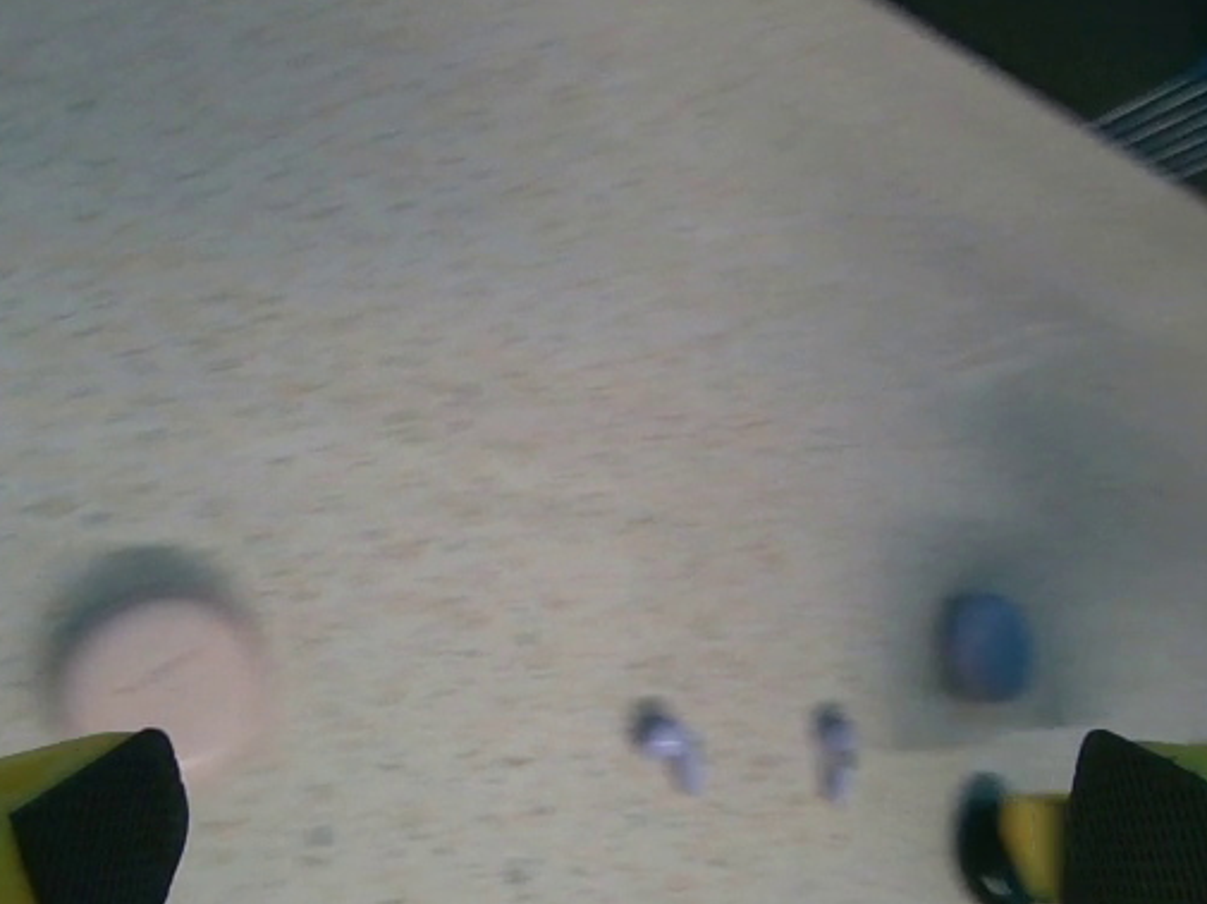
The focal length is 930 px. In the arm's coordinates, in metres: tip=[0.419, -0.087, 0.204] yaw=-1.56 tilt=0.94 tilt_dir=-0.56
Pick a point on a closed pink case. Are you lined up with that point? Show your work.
Closed pink case: pixel (163, 670)
Spot straight below the gripper: (214, 737)
Error right in the image ≈ -0.014 m
Error up in the image ≈ 0.016 m
Image right, in the arm's axes = (cos(yaw), sin(yaw)) = (cos(-1.56), sin(-1.56)) = (0.011, -1.000)
Image up, in the arm's axes = (-sin(yaw), cos(yaw)) = (1.000, 0.011)
Move = error right × image right + error up × image up = -0.014 × (0.011, -1.000) + 0.016 × (1.000, 0.011) = (0.016, 0.014) m
Target = tip + move = (0.419, -0.087) + (0.016, 0.014) = (0.435, -0.073) m
Length of the move = √(0.016² + 0.014²) = 0.021 m
Lined up (within 0.02 m)? 0.021 ≥ 0.02, so no
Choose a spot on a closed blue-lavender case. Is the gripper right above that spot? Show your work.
Closed blue-lavender case: pixel (988, 644)
Spot straight below the gripper: (214, 737)
Error right in the image ≈ 0.322 m
Error up in the image ≈ 0.036 m
Image right, in the arm's axes = (cos(yaw), sin(yaw)) = (cos(-1.56), sin(-1.56)) = (0.011, -1.000)
Image up, in the arm's axes = (-sin(yaw), cos(yaw)) = (1.000, 0.011)
Move = error right × image right + error up × image up = 0.322 × (0.011, -1.000) + 0.036 × (1.000, 0.011) = (0.040, -0.322) m
Target = tip + move = (0.419, -0.087) + (0.040, -0.322) = (0.459, -0.409) m
Length of the move = √(0.040² + (-0.322)²) = 0.324 m
Lined up (within 0.02 m)? 0.324 ≥ 0.02, so no
